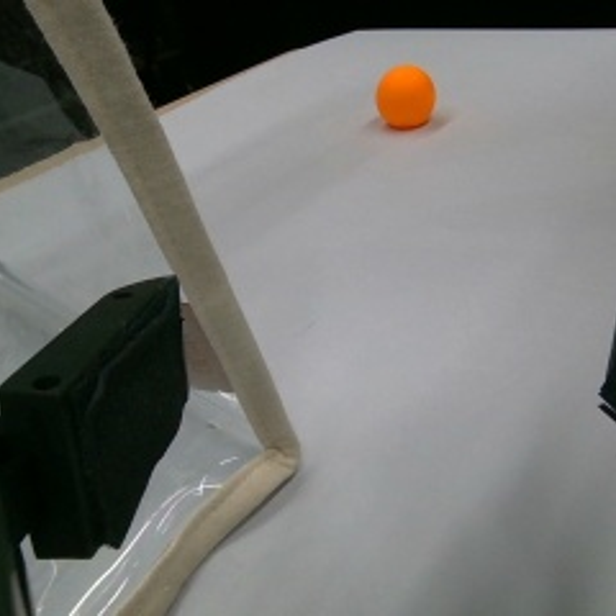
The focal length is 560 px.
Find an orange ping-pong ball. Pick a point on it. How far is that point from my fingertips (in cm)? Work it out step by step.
Where the fingertips would meet: at (407, 345), depth ≈ 11.4 cm
Orange ping-pong ball: at (406, 85), depth ≈ 35.9 cm
Forward = object depth - fingertip depth = 35.9 - 11.4 = 24.5 cm
Right of the fingertips ≈ 2.1 cm
Down from the fingertips ≈ -15.1 cm
Straight-line distance = sqrt(forward^2 + right^2 + down^2) = sqrt(24.5^2 + 2.1^2 + (-15.1)^2) = 28.9 cm
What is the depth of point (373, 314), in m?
0.23
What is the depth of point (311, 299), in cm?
24.0
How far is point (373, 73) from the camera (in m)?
0.49
